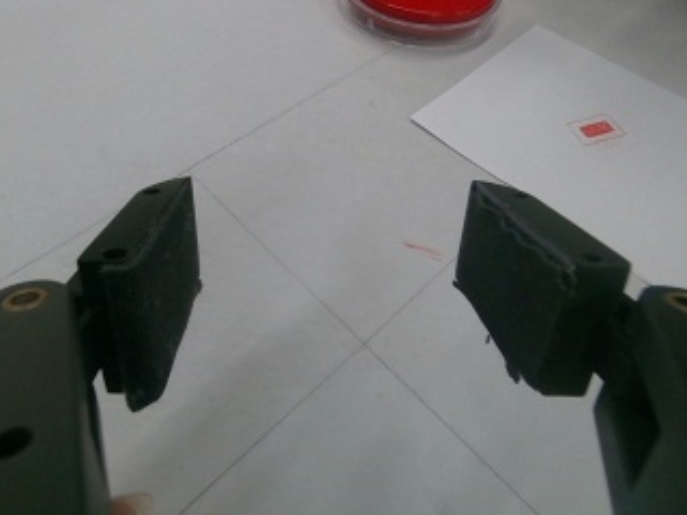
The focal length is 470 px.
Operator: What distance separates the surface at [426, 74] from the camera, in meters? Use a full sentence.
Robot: The surface at [426, 74] appears at a camera distance of 0.22 m.
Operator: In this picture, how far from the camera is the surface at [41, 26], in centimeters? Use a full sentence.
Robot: The surface at [41, 26] appears at a camera distance of 20 cm.
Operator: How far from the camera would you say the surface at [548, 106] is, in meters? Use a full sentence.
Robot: Seen from the camera, the surface at [548, 106] lies at a depth of 0.21 m.
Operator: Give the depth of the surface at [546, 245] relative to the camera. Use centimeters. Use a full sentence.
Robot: Along the camera's viewing axis, the surface at [546, 245] is 8 cm out.
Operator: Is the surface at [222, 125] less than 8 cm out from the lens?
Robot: no
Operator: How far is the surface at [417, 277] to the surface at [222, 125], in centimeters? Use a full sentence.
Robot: Measured point to point, the surface at [417, 277] and the surface at [222, 125] are 10 cm apart.
